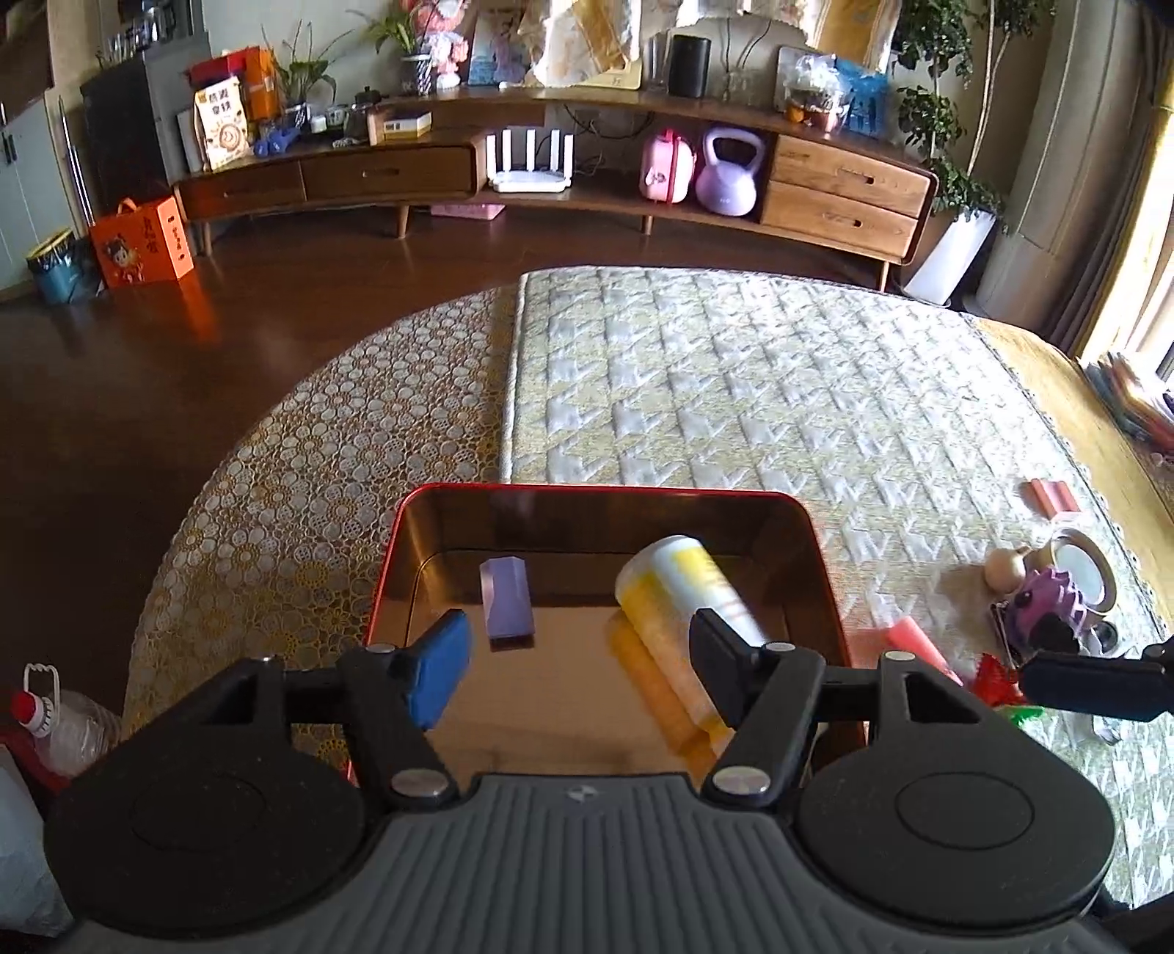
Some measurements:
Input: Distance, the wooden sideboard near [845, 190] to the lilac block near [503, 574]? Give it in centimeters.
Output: Best guess: 157.9 centimeters.
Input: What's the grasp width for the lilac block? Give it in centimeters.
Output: About 2.2 centimeters across.
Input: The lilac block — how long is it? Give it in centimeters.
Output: Best guess, 3.8 centimeters.
